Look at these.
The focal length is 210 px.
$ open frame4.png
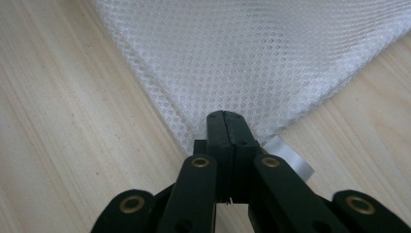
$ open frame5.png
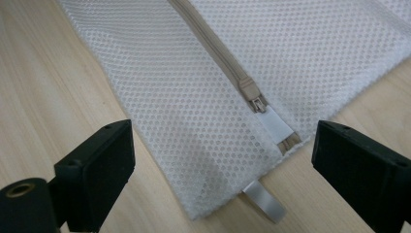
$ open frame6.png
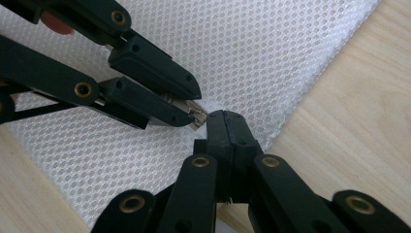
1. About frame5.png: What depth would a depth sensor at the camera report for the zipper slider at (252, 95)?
approximately 0.148 meters
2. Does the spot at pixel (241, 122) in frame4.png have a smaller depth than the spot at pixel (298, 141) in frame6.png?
yes
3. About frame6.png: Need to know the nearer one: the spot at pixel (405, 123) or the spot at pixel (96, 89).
the spot at pixel (96, 89)
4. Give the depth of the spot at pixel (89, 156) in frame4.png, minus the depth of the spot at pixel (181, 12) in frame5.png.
-0.055 meters
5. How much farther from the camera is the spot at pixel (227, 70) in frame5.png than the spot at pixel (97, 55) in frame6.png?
0.023 meters
